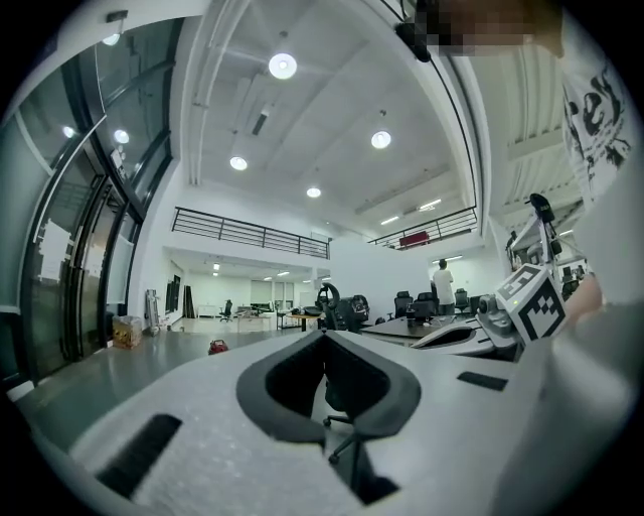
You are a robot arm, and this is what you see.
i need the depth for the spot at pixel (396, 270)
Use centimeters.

447.2 cm

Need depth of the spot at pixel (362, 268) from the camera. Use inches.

213.7 in

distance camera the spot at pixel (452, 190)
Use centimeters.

622.9 cm

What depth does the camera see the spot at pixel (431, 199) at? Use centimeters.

706.4 cm

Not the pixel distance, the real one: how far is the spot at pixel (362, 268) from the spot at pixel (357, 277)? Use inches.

15.3 in

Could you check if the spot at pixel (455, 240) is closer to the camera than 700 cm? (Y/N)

Y

